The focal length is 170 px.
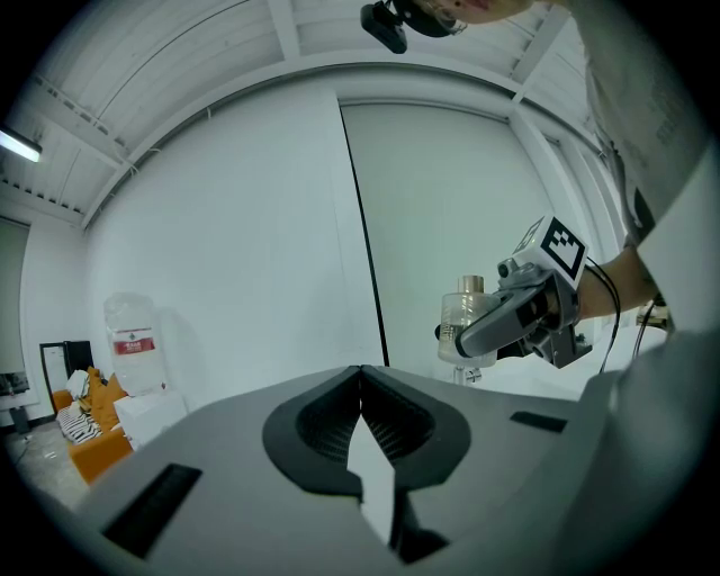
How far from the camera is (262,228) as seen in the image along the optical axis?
624 millimetres

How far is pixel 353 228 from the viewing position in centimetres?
61.9

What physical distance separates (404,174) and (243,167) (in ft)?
2.80

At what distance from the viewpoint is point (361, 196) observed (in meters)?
0.81

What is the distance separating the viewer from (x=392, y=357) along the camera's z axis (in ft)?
2.35

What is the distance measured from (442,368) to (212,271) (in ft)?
3.73

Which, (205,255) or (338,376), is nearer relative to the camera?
(338,376)

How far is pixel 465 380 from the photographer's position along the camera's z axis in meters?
0.53

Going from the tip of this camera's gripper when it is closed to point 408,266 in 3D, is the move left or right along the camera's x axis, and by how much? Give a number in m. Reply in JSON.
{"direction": "right", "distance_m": 0.219}

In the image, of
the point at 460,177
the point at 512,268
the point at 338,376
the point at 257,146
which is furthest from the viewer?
the point at 460,177

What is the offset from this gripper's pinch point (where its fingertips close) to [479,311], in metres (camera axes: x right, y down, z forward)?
(0.110, -0.028, 0.037)

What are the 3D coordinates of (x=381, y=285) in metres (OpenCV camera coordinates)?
(0.098, -0.003, 0.758)

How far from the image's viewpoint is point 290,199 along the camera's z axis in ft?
2.08

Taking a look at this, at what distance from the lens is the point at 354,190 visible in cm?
63.3

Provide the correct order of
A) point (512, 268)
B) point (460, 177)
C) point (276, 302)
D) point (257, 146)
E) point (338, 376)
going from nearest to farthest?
point (338, 376), point (512, 268), point (276, 302), point (257, 146), point (460, 177)

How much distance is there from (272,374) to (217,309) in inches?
14.12

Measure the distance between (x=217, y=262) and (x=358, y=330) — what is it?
668mm

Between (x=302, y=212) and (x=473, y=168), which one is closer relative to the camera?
(x=302, y=212)

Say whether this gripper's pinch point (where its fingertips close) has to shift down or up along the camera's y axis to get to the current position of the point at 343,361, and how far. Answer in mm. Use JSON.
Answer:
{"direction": "down", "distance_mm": 217}

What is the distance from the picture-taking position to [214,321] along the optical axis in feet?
1.93

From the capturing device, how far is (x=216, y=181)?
0.66 meters

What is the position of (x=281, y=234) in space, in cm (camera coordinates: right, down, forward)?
(-30.8, -20.3, 62.0)

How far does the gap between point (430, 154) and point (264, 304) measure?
120.4 centimetres

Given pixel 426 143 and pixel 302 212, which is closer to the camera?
pixel 302 212

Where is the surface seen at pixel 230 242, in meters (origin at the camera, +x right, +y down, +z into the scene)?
(-0.563, -0.189, 0.621)

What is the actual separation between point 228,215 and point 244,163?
307mm

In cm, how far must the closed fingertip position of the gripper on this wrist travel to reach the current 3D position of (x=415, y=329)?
68.7
